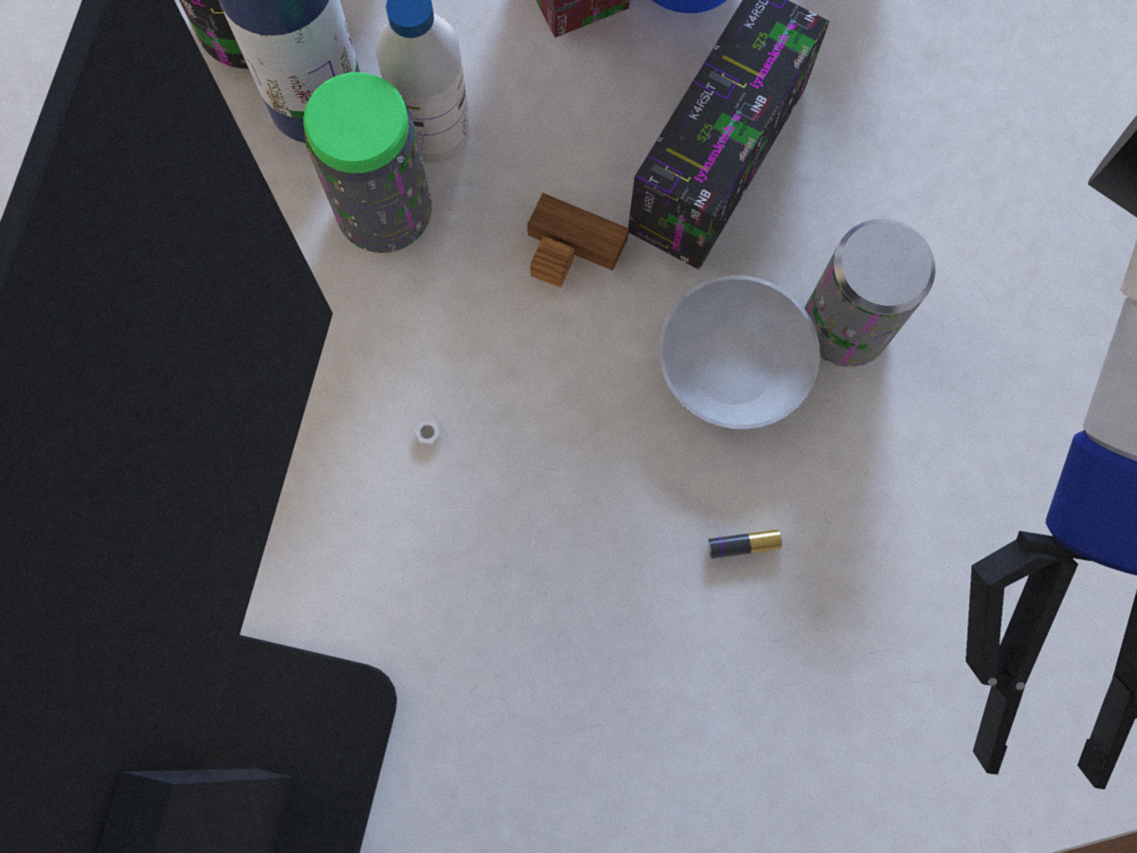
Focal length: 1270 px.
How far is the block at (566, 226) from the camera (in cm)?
93.3
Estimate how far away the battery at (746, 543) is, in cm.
88.1
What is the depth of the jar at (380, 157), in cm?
85.1
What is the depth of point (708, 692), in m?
0.868
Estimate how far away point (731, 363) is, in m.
0.925
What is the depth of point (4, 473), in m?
0.414
